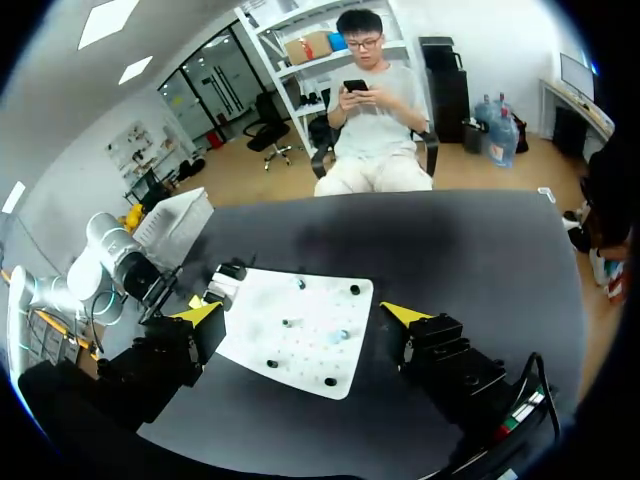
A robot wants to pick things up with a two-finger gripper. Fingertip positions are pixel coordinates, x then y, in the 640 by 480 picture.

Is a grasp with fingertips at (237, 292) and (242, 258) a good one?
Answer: Yes

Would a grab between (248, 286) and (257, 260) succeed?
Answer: No

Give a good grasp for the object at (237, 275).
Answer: [[230, 284], [241, 264]]

